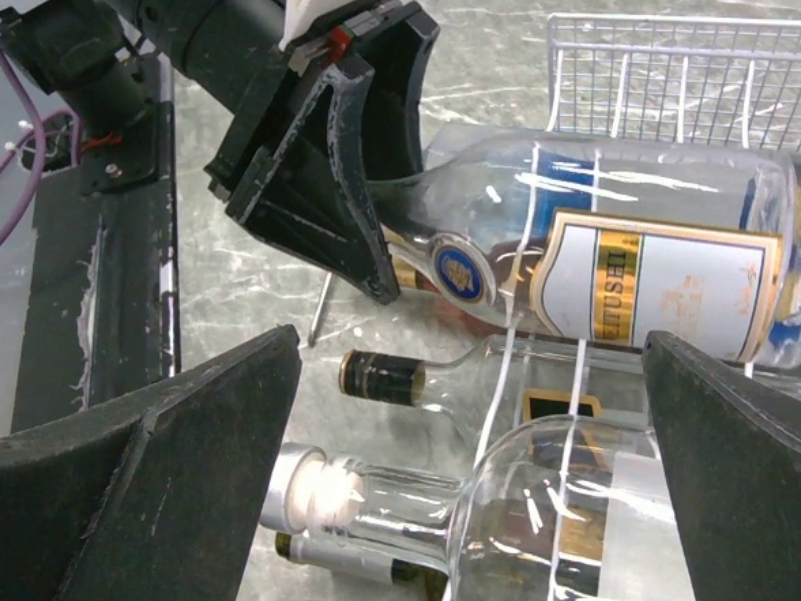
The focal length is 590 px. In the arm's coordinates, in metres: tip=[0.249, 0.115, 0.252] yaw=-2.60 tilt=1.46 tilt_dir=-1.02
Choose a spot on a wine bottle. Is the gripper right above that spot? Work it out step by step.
Wine bottle: pixel (597, 239)
Going straight down, the gripper lands at: (494, 445)
Error right in the picture ≈ 0.043 m
Error up in the picture ≈ 0.071 m
Picture right, in the arm's axes = (cos(yaw), sin(yaw)) = (cos(-2.60), sin(-2.60)) = (-0.857, -0.516)
Picture up, in the arm's axes = (-sin(yaw), cos(yaw)) = (0.516, -0.857)
Move = error right * picture right + error up * picture up = 0.043 * (-0.857, -0.516) + 0.071 * (0.516, -0.857) = (0.000, -0.083) m
Target = tip + move = (0.249, 0.115) + (0.000, -0.083) = (0.249, 0.032) m
Distance to move = sqrt(0.000^2 + (-0.083)^2) = 0.083 m
Lined up (within 0.02 m)? 0.083 >= 0.02, so no
